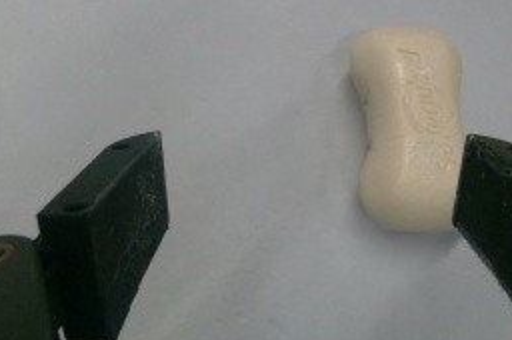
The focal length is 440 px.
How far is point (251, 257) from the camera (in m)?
0.181
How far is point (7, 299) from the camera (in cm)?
6.1
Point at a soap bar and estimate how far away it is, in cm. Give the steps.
Location: (407, 59)
Opposite edges: (404, 28), (410, 230)
Span in the image = √((410 - 404)² + (230 - 28)²) = 202 px
Actual span ≈ 8.7 cm
Depth = focal length × actual span / span in the image = 440 × 8.7 / 202 = 19.0 cm
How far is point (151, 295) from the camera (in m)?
0.173
